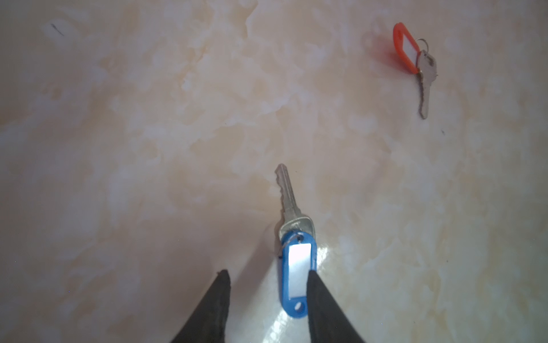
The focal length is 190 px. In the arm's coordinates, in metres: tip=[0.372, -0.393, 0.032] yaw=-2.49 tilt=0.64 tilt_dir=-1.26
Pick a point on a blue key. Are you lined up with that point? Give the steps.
Blue key: pixel (297, 276)
Going straight down, the gripper lands at: (256, 267)
Gap right in the picture ≈ 0.025 m
Gap up in the picture ≈ -0.005 m
Picture right, in the arm's axes = (cos(yaw), sin(yaw)) = (cos(-2.49), sin(-2.49)) = (-0.795, -0.606)
Picture up, in the arm's axes = (-sin(yaw), cos(yaw)) = (0.606, -0.795)
Move = gap right * picture right + gap up * picture up = 0.025 * (-0.795, -0.606) + (-0.005) * (0.606, -0.795) = (-0.023, -0.011) m
New position = tip + move = (0.372, -0.393) + (-0.023, -0.011) = (0.349, -0.404) m
Length of the move = sqrt((-0.023)^2 + (-0.011)^2) = 0.025 m
Lined up (within 0.02 m)? 0.025 >= 0.02, so no
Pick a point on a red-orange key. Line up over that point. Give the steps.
Red-orange key: pixel (404, 49)
Going straight down, the gripper lands at: (256, 267)
Gap right in the picture ≈ 0.111 m
Gap up in the picture ≈ 0.142 m
Picture right, in the arm's axes = (cos(yaw), sin(yaw)) = (cos(-2.49), sin(-2.49)) = (-0.795, -0.606)
Picture up, in the arm's axes = (-sin(yaw), cos(yaw)) = (0.606, -0.795)
Move = gap right * picture right + gap up * picture up = 0.111 * (-0.795, -0.606) + 0.142 * (0.606, -0.795) = (-0.002, -0.180) m
New position = tip + move = (0.372, -0.393) + (-0.002, -0.180) = (0.370, -0.573) m
Length of the move = sqrt((-0.002)^2 + (-0.180)^2) = 0.180 m
Lined up before moving (within 0.02 m)? 0.180 >= 0.02, so no
